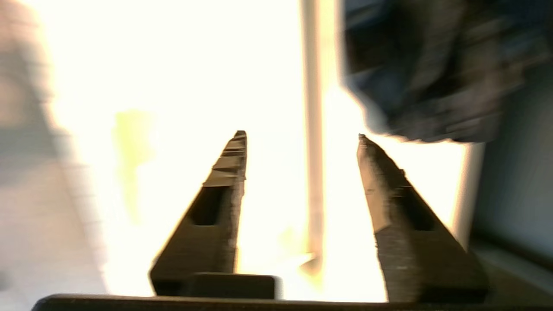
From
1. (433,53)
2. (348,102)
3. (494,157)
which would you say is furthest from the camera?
(494,157)

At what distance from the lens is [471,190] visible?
1.553ft

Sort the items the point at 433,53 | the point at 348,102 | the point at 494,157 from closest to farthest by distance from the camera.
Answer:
the point at 433,53
the point at 348,102
the point at 494,157

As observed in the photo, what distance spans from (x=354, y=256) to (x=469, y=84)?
24.2cm

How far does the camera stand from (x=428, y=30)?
0.191 metres

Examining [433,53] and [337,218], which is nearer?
[433,53]

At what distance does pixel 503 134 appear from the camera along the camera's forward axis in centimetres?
42.9

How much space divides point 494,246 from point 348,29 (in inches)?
19.35

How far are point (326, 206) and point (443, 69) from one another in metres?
0.172

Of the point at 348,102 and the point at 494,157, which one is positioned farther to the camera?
the point at 494,157

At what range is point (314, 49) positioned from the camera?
0.849 ft

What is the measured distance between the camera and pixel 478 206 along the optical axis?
485 millimetres

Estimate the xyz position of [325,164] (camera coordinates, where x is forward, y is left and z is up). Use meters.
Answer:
(0.288, -0.049, -0.008)

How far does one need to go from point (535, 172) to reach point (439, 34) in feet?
1.234

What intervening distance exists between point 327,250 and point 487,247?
360mm

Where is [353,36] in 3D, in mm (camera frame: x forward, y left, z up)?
(221, -61, 96)

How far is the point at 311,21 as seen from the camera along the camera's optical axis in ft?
0.809

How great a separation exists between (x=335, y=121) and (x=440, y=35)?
0.376 feet

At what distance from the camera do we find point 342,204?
0.316 metres

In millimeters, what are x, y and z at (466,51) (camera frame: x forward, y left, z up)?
(206, -142, 79)

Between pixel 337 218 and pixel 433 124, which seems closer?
pixel 433 124

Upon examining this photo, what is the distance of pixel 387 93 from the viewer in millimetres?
229

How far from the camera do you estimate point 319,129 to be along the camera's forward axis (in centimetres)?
28.1
